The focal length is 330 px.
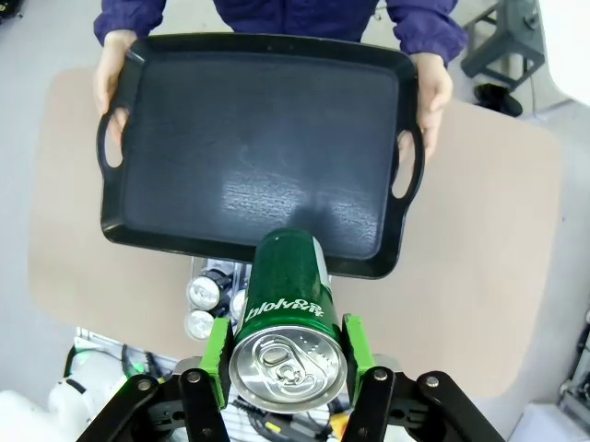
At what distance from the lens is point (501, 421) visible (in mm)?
1509

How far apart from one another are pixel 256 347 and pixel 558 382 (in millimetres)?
2329

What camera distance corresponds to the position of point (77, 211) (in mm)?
621

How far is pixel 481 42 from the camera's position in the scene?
4.216ft

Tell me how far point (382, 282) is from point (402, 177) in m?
0.257

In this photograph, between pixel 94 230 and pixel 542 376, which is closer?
pixel 94 230

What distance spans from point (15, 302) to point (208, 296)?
82.00 inches

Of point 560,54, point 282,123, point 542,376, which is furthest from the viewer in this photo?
point 542,376

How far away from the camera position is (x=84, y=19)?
56.99 inches

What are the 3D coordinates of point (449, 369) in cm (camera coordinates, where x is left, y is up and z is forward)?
(-31.9, -29.0, 60.2)

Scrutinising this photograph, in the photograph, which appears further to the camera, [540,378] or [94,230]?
[540,378]

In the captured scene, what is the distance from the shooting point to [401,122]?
39.3 cm

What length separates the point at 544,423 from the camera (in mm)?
1280

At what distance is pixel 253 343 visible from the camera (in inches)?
4.60

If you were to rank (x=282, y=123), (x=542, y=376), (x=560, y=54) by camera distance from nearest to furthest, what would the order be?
1. (x=282, y=123)
2. (x=560, y=54)
3. (x=542, y=376)

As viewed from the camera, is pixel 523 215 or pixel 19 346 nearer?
pixel 523 215

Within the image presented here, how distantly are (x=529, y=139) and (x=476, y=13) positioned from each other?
1361mm

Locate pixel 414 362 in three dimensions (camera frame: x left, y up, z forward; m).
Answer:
(-0.237, -0.264, 0.604)

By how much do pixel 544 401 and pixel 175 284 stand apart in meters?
2.225

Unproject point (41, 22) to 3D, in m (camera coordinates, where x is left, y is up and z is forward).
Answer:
(1.708, 1.399, 1.457)

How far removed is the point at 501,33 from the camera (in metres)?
1.011

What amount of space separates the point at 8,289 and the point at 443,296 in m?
2.421

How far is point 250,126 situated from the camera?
16.04 inches
